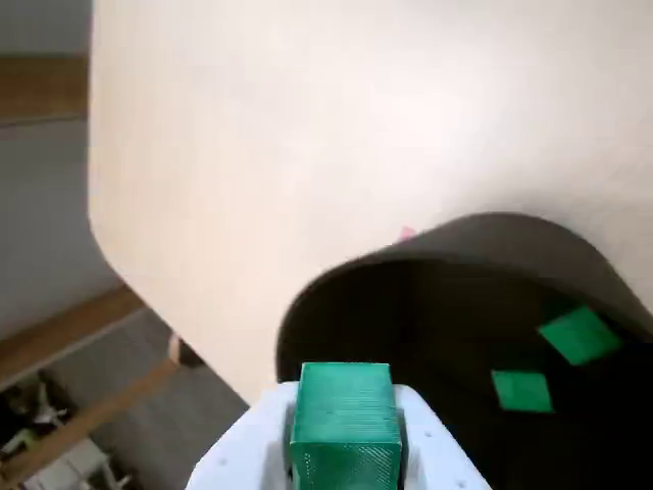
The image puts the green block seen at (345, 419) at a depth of 9.0 cm.
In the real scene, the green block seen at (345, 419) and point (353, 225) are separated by 13.4 cm, point to point.
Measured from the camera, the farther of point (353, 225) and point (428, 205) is point (353, 225).
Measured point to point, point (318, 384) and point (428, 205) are 11.6 cm apart.
